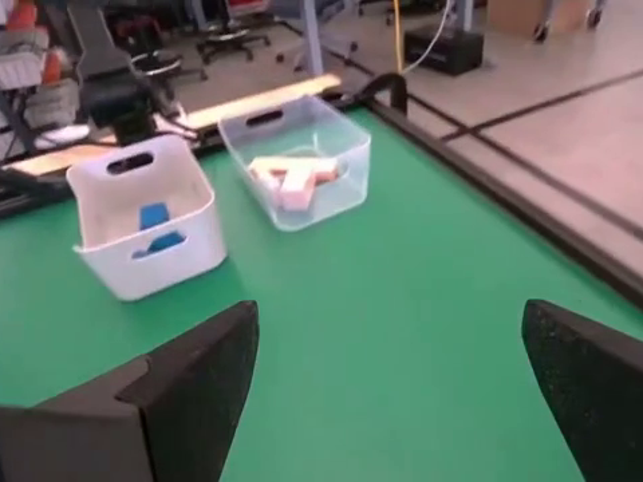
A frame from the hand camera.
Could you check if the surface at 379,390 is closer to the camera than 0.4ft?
No
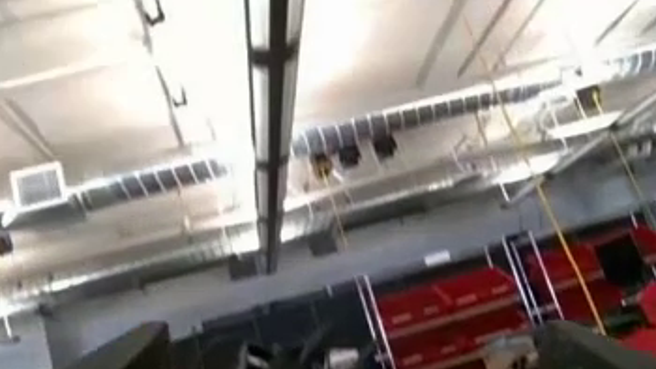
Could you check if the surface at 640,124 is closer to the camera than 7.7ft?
No
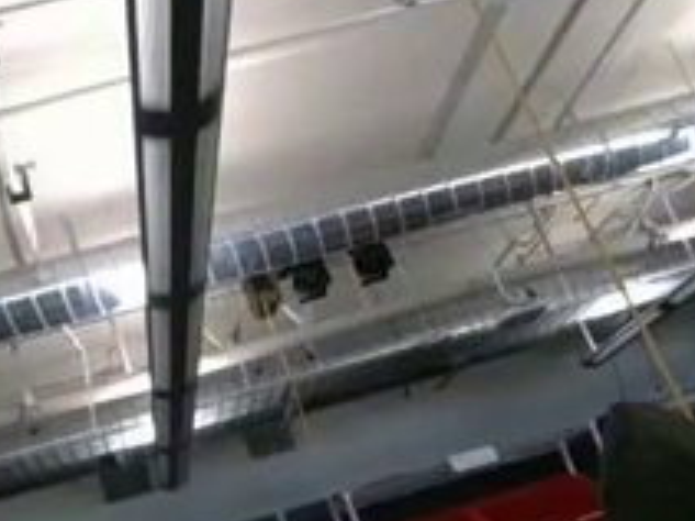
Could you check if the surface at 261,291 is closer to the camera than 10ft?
No
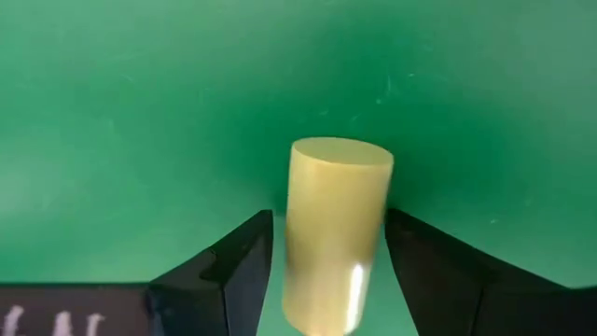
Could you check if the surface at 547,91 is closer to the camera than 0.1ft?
No
